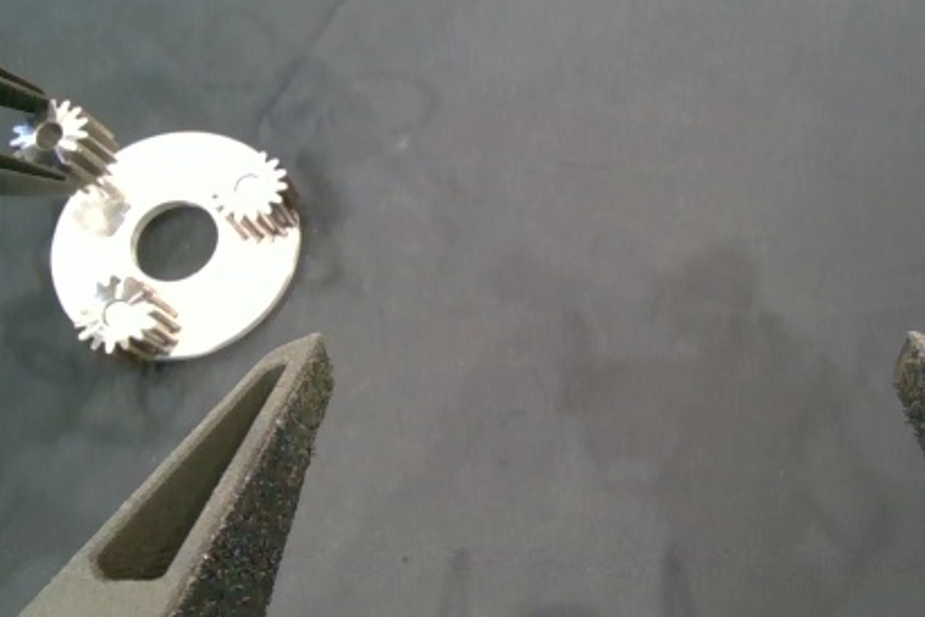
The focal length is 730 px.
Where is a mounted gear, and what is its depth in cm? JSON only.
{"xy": [64, 140], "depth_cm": 36.4}
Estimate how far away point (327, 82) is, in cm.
45.0
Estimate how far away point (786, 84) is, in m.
0.445
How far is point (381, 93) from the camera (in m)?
0.447
